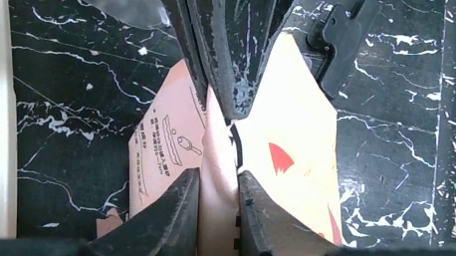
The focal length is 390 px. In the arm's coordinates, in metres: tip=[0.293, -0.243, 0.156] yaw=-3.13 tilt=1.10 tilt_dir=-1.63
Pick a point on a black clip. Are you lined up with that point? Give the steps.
Black clip: pixel (337, 36)
Where the gripper would land if it went straight down: (217, 180)
Error right in the image ≈ 0.114 m
Error up in the image ≈ 0.132 m
Image right, in the arm's axes = (cos(yaw), sin(yaw)) = (cos(-3.13), sin(-3.13)) = (-1.000, -0.012)
Image up, in the arm's axes = (-sin(yaw), cos(yaw)) = (0.012, -1.000)
Move = error right × image right + error up × image up = 0.114 × (-1.000, -0.012) + 0.132 × (0.012, -1.000) = (-0.112, -0.133) m
Goal = tip + move = (0.293, -0.243) + (-0.112, -0.133) = (0.181, -0.376) m
Length of the move = √((-0.112)² + (-0.133)²) = 0.174 m
Lined up (within 0.02 m)? 0.174 ≥ 0.02, so no
